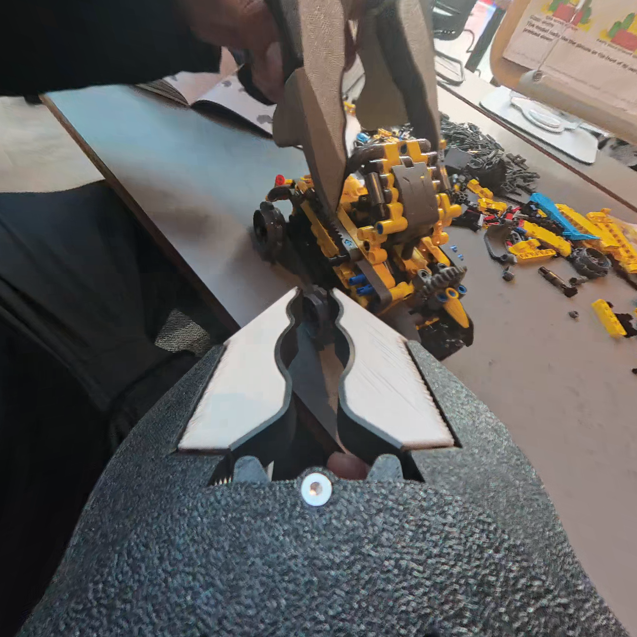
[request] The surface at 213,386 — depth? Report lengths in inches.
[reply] It's about 3 inches away.
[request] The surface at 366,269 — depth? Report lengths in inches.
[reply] It's about 6 inches away.
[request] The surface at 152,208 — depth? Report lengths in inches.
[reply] It's about 8 inches away.
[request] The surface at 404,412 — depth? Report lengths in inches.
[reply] It's about 3 inches away.
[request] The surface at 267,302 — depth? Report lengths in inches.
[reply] It's about 8 inches away.
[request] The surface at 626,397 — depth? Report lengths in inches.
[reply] It's about 9 inches away.
